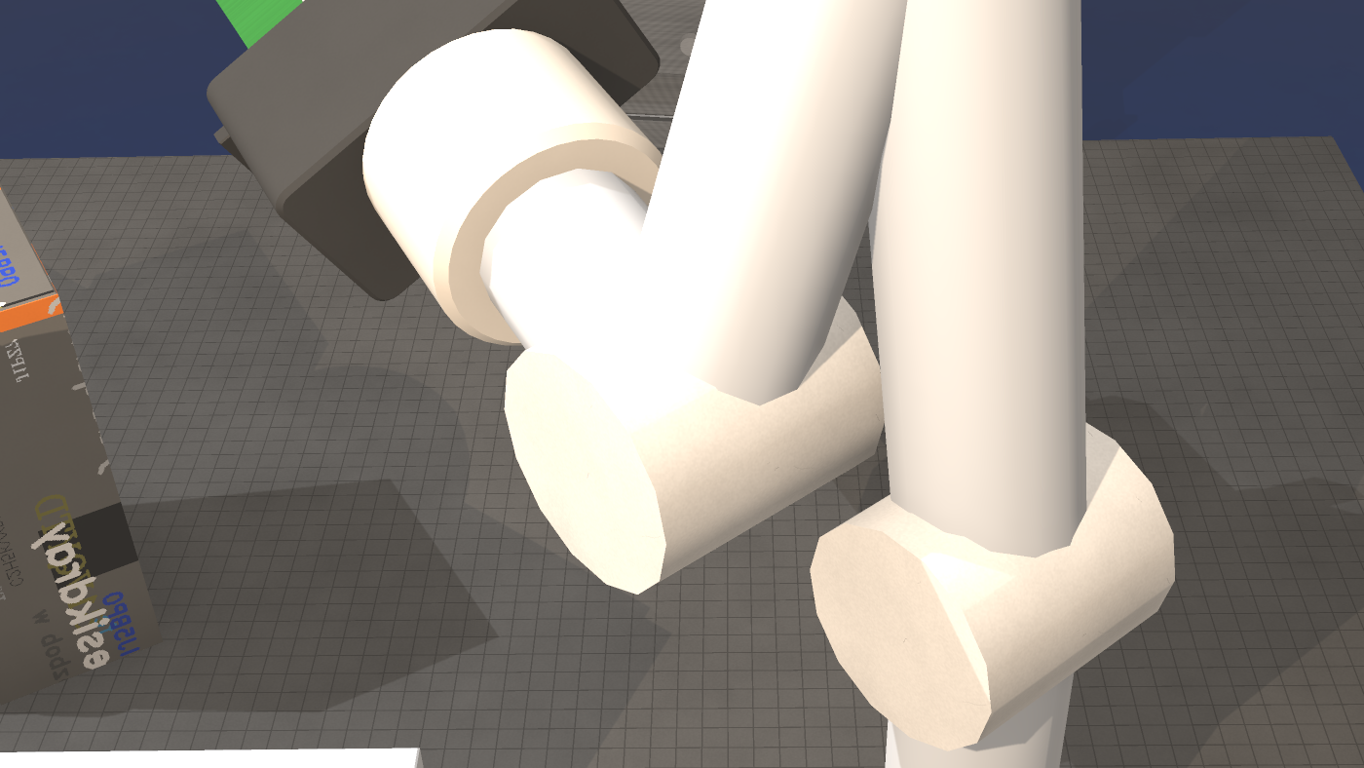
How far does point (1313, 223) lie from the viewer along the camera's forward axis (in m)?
0.846

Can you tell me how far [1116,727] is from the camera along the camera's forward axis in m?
0.600

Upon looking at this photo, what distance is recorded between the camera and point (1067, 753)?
1.941 ft

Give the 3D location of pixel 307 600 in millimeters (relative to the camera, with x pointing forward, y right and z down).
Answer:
(661, -142, 82)

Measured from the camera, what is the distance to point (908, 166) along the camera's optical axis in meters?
0.357

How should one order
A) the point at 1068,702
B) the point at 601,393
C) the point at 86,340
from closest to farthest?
the point at 601,393
the point at 1068,702
the point at 86,340

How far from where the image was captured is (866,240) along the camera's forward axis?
84.7cm

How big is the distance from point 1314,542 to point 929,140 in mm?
389

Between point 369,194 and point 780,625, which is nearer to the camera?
point 369,194

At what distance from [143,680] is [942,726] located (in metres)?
0.336

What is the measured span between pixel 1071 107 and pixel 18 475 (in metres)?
0.382

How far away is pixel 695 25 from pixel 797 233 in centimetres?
178.0

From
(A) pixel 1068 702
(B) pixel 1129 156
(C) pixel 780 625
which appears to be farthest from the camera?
(B) pixel 1129 156

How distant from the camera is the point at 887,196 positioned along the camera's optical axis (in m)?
0.366

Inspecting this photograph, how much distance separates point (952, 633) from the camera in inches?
15.61

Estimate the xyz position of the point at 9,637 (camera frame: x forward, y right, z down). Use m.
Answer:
(0.609, -0.235, 0.089)

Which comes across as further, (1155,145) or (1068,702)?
(1155,145)

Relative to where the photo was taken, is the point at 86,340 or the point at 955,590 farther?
the point at 86,340

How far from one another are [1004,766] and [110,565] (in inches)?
13.15

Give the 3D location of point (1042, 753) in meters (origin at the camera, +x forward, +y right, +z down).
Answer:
(0.445, 0.092, 0.094)

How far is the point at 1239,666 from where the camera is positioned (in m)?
0.621

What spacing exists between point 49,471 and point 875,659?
304mm

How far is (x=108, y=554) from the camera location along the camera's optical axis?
0.612m
